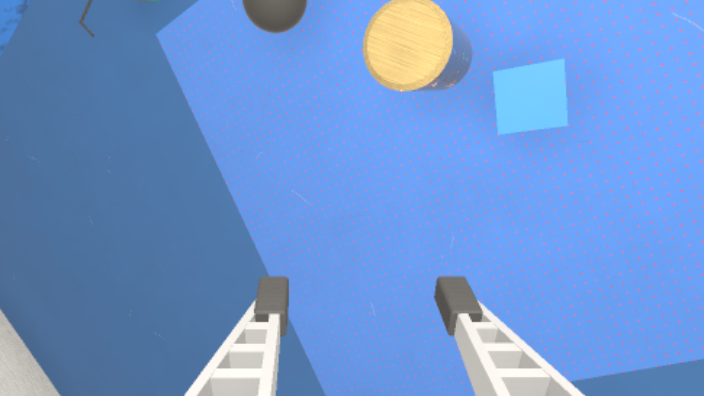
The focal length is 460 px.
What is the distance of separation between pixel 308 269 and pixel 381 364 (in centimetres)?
12.4

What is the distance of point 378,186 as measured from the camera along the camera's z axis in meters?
0.441

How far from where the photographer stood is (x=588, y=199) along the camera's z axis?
1.273ft

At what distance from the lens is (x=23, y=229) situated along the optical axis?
62.0cm

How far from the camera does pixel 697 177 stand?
0.363m

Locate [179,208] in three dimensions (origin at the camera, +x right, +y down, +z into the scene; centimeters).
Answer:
(-20.1, 1.2, 52.2)

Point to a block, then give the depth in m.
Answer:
(530, 97), 0.344 m

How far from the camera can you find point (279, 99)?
1.490 ft

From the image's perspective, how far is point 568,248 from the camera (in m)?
0.401

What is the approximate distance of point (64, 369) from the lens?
25.85 inches

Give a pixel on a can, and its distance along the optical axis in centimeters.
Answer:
(415,47), 27.5 centimeters

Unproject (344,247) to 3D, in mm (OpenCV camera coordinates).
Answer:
(-9, 50, 465)

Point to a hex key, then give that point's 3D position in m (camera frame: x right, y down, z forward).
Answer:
(90, 3), at (-0.292, -0.217, 0.501)

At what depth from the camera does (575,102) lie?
0.377 m
